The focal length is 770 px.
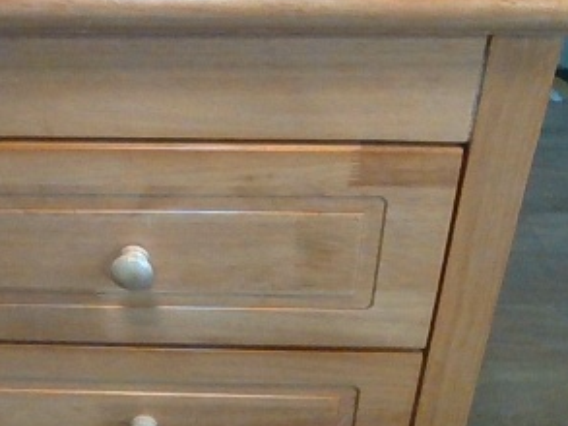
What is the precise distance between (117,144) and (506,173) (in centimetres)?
21.8

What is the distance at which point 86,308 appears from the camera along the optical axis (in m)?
0.482

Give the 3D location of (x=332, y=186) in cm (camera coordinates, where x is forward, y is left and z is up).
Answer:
(44.5, -2.6, 1.5)

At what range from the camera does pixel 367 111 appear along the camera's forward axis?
0.422m

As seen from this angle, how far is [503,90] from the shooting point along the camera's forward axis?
420mm

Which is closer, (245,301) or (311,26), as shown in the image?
(311,26)

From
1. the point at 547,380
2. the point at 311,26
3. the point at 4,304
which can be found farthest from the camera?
the point at 547,380

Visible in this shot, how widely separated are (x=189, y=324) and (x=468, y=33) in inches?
9.51

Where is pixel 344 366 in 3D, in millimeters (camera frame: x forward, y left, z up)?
(523, -39, -102)

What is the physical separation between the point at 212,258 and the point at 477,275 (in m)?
0.162

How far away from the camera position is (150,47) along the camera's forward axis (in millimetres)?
394

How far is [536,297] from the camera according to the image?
1.000 m

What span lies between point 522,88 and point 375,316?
16.6 centimetres

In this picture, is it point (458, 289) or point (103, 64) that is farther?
point (458, 289)

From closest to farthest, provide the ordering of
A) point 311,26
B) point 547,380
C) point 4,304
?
point 311,26 < point 4,304 < point 547,380

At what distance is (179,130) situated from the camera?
421mm

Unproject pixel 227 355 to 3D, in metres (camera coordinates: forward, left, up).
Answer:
(0.511, 0.038, -0.094)

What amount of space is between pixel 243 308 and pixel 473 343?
0.500 ft

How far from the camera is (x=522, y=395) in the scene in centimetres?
85.1

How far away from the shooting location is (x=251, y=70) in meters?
0.405

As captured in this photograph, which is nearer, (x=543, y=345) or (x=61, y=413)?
(x=61, y=413)

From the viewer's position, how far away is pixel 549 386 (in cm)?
86.6

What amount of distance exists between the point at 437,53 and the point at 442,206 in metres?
0.094
